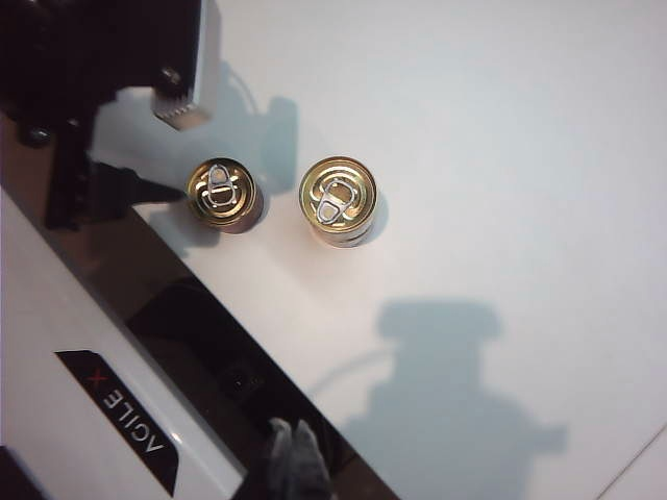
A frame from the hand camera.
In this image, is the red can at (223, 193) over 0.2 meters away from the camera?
Yes
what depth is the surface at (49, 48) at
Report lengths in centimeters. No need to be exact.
23 centimeters
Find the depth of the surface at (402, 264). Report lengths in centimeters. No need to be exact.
39 centimeters
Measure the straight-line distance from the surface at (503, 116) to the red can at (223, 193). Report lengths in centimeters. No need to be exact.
24 centimeters
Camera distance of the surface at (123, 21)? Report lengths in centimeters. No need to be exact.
22 centimeters
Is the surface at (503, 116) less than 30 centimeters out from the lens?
No
